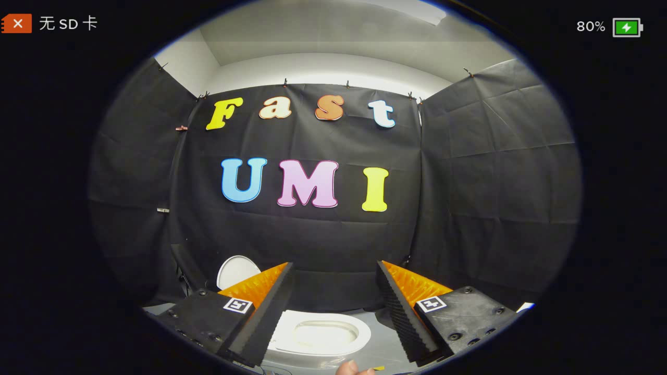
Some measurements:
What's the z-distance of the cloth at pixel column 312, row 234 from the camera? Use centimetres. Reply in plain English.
The distance from the camera to the cloth at pixel column 312, row 234 is 100 centimetres.
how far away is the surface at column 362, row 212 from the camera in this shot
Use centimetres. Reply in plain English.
The z-distance from the camera to the surface at column 362, row 212 is 104 centimetres.
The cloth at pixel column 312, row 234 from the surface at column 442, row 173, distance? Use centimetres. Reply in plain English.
The actual distance between the cloth at pixel column 312, row 234 and the surface at column 442, row 173 is close to 93 centimetres.
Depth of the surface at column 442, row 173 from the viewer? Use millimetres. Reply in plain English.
Along the camera's viewing axis, the surface at column 442, row 173 is 914 millimetres out.
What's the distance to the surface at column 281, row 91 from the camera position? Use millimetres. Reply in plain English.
The depth of the surface at column 281, row 91 is 1047 millimetres.
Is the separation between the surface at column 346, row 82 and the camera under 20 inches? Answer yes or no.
No.
